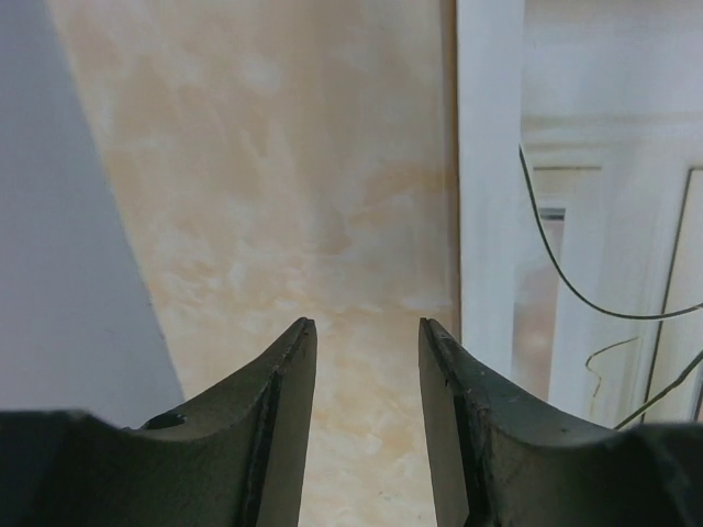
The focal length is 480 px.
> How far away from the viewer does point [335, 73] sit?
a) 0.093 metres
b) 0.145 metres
b)
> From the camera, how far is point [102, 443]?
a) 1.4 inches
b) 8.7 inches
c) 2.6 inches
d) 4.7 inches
a)
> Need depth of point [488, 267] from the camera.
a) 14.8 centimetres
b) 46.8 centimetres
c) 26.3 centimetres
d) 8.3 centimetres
a)
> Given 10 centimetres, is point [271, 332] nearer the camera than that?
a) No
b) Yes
a)
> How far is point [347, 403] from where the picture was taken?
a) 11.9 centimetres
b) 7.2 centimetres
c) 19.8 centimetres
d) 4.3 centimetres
c)
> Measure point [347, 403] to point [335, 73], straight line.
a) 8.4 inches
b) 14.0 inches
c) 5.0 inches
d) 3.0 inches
c)
